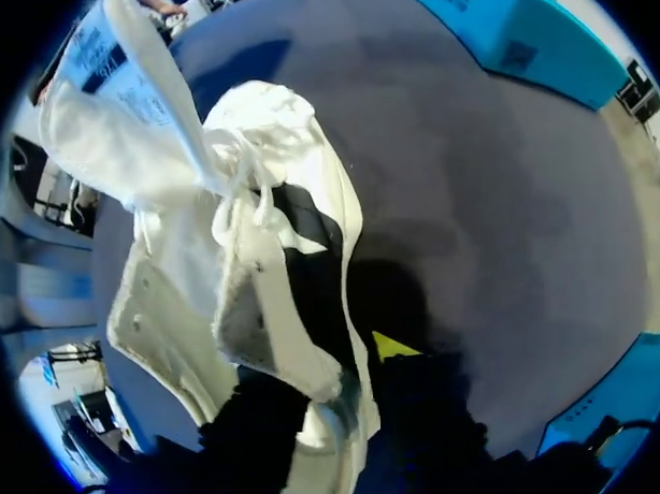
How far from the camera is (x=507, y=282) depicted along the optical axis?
132mm

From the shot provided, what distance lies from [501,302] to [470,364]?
53 mm

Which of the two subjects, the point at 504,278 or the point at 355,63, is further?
the point at 355,63

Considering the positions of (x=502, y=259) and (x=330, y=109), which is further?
(x=330, y=109)

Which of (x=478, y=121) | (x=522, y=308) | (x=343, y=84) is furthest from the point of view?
(x=343, y=84)

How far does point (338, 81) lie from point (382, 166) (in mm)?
112

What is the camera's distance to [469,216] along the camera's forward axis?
14.5 centimetres

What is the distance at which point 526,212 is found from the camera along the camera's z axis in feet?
0.444

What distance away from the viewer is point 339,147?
0.170 meters

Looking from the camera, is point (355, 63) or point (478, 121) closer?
point (478, 121)

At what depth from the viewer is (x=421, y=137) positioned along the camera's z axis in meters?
0.160

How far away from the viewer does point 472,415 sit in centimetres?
11.9

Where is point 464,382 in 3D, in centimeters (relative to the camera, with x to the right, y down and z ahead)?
(10.1, 10.4, 12.7)

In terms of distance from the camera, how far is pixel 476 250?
5.55 inches

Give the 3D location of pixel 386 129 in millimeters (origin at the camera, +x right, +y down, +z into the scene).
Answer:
(45, -98, 166)

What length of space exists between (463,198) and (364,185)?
0.253 ft

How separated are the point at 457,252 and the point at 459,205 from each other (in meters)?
0.036

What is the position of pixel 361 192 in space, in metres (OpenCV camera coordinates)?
(0.023, -0.040, 0.162)

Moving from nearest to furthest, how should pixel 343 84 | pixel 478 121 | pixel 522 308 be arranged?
pixel 522 308
pixel 478 121
pixel 343 84

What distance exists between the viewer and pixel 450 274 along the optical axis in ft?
0.467

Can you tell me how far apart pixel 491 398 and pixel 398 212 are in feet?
0.576

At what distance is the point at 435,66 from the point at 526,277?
0.233m

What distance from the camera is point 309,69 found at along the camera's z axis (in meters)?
0.192
